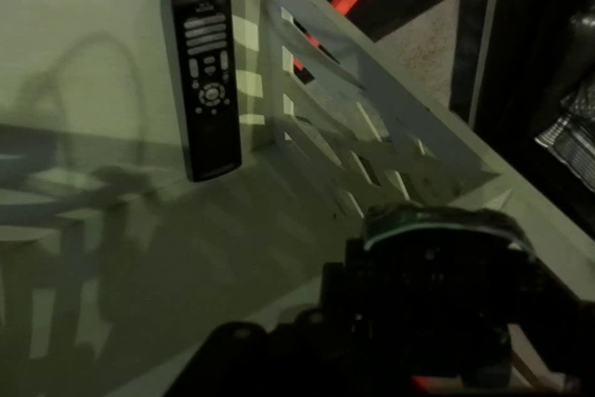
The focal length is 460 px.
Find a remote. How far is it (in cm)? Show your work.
Location: (209, 95)
Edge pixels: (180, 91), (236, 87)
Apparent size = sqrt((236 - 180)^2 + (91 - 87)^2) = 56 px
Actual size ≈ 5.7 cm
Depth = focal length * actual size / apparent size = 460 * 5.7 / 56 = 46.8 cm
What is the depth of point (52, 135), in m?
0.44
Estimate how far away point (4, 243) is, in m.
0.49
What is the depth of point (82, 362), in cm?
45.8
